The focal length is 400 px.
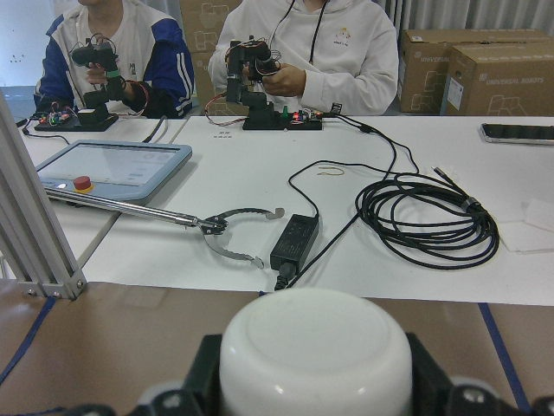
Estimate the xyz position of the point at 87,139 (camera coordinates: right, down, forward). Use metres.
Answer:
(-0.476, -0.163, 0.982)

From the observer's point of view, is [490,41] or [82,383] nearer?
[82,383]

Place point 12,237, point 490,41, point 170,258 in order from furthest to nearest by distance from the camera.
point 490,41
point 170,258
point 12,237

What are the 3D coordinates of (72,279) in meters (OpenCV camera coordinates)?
(-0.236, 0.083, 0.450)

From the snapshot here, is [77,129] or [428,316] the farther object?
[77,129]

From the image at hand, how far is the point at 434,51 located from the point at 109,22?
1.97 metres

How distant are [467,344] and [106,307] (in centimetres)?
38.2

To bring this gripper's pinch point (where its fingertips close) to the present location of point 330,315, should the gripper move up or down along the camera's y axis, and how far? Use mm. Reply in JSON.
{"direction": "up", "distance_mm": 24}

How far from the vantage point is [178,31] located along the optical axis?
135.4 cm

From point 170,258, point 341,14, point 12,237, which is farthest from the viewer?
point 341,14

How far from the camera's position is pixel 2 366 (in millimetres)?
393

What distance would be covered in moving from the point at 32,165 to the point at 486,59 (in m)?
2.35

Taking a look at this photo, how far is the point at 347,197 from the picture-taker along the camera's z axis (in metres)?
0.74

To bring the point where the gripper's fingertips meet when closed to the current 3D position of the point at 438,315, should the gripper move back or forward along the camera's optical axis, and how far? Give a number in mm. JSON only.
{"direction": "forward", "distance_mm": 260}

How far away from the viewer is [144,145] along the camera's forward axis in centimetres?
87.6

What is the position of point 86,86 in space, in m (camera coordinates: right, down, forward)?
(-0.651, -0.398, 1.331)

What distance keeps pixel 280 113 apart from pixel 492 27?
2453 millimetres

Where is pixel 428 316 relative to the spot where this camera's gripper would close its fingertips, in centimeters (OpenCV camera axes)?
(14.2, 5.6, 25.9)

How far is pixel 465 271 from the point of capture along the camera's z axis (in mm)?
574

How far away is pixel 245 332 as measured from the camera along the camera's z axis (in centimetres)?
12.5

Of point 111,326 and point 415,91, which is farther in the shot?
point 415,91

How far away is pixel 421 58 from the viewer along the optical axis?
251.8 cm

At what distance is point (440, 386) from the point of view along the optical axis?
11.5 cm

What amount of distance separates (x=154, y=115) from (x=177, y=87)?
19.0cm

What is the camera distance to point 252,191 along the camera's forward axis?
30.28 inches

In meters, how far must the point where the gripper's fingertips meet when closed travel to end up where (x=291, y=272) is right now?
0.40

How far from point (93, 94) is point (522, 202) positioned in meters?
0.99
